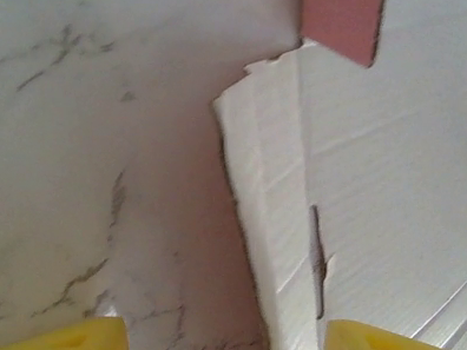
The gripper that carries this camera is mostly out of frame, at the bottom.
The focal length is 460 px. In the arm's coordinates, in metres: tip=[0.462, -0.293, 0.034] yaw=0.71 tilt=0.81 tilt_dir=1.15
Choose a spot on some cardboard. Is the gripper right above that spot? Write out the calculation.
Cardboard: at (401, 165)
Going straight down, the gripper lands at: (174, 314)
Error right in the image ≈ 0.108 m
Error up in the image ≈ 0.026 m
Image right, in the arm's axes = (cos(yaw), sin(yaw)) = (cos(0.71), sin(0.71)) = (0.758, 0.652)
Image up, in the arm's axes = (-sin(yaw), cos(yaw)) = (-0.652, 0.758)
Move = error right * image right + error up * image up = 0.108 * (0.758, 0.652) + 0.026 * (-0.652, 0.758) = (0.065, 0.090) m
Goal = tip + move = (0.462, -0.293) + (0.065, 0.090) = (0.527, -0.203) m
Distance to move = sqrt(0.065^2 + 0.090^2) = 0.111 m
Lined up (within 0.02 m)? 0.111 >= 0.02, so no
